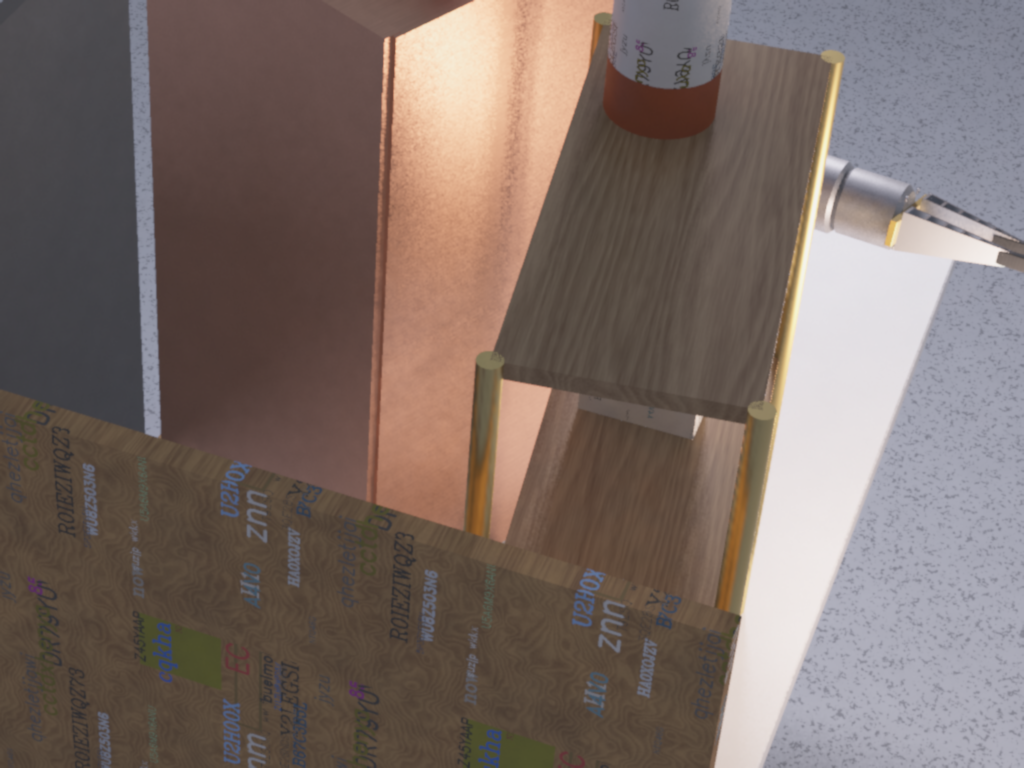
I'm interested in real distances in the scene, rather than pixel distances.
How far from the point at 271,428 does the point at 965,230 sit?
57.3 cm

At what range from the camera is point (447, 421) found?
1.955m

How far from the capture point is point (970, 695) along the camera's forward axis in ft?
9.735

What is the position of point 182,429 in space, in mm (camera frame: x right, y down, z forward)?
(-278, 38, 2095)

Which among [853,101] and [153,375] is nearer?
[153,375]

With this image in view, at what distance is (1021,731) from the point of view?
2.929 meters

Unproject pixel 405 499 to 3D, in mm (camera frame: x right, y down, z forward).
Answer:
(-84, 91, 1968)

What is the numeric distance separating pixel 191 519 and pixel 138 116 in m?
2.302

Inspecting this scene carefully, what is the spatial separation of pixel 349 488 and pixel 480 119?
333 mm

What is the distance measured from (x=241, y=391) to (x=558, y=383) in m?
0.600

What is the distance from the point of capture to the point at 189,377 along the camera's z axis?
2.048 metres

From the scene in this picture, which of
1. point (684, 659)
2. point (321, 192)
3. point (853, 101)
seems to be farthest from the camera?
point (853, 101)

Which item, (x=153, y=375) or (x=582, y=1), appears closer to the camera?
(x=582, y=1)

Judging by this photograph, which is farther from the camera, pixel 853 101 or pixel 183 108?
pixel 853 101

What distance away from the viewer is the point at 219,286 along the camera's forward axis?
1.951 meters

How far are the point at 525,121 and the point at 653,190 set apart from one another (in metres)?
0.258

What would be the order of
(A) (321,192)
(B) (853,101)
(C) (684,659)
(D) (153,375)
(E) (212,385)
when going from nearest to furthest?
(C) (684,659) → (A) (321,192) → (E) (212,385) → (D) (153,375) → (B) (853,101)

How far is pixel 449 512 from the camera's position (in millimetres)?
2028

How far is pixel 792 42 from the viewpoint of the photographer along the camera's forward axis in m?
4.046

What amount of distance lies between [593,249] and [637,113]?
0.434 ft

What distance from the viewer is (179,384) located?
6.776 ft

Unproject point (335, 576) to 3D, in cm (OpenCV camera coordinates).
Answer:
(-10.9, 11.8, 152.9)

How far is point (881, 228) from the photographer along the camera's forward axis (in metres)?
1.981
